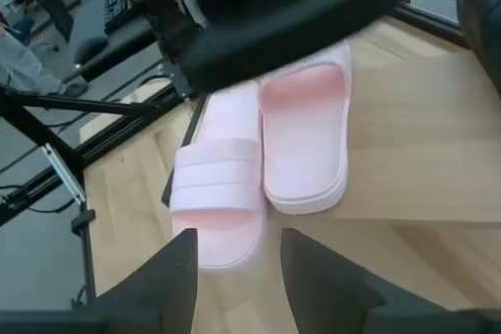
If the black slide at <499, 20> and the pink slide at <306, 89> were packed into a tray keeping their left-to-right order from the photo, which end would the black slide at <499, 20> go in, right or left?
Right.
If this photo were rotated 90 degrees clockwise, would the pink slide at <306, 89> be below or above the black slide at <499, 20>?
Above.
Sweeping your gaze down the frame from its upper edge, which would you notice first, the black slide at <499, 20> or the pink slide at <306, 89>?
The black slide.
